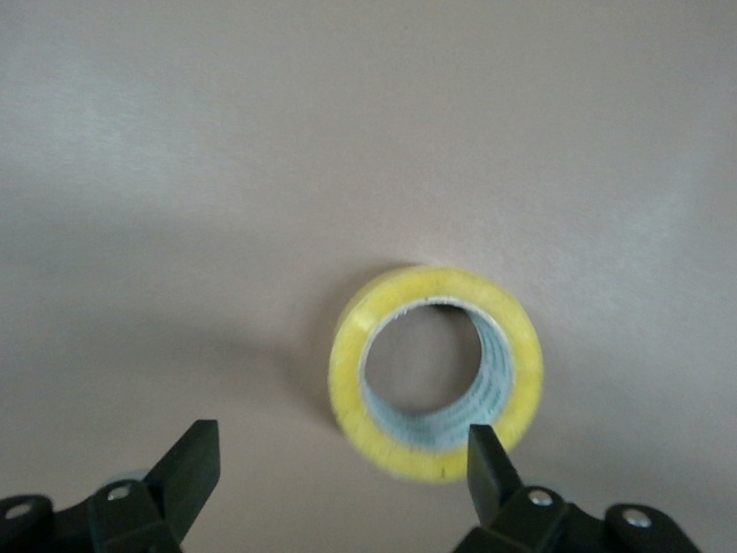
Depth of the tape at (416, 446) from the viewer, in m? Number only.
0.227
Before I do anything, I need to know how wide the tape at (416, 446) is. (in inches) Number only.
4.1
